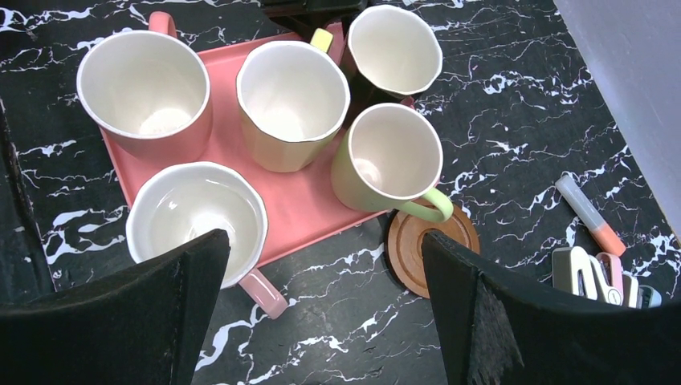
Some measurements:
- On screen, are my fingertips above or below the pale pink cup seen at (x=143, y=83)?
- Below
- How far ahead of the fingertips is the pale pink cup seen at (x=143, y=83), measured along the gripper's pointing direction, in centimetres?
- 16.3 centimetres
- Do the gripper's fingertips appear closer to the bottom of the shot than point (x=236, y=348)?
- No
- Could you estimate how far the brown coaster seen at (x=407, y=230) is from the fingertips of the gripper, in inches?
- 9.1 inches
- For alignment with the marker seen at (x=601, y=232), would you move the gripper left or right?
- Right
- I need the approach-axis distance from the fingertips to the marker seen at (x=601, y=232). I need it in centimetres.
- 15.5 centimetres
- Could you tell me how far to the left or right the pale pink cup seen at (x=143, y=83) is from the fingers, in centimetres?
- Left: 14.7 centimetres
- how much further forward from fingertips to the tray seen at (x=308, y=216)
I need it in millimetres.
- 128 millimetres
